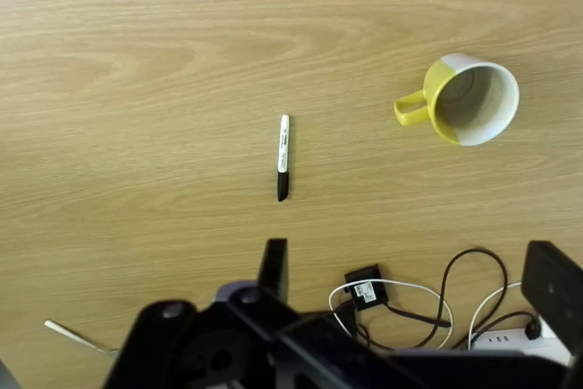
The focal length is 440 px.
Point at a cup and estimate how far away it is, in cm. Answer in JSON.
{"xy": [466, 99], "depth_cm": 58.3}
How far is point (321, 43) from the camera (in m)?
0.55
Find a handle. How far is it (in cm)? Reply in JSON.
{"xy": [413, 117], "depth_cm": 52.1}
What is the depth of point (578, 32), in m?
0.56
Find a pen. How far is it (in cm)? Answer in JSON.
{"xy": [284, 120], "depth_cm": 60.2}
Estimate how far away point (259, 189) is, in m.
0.67
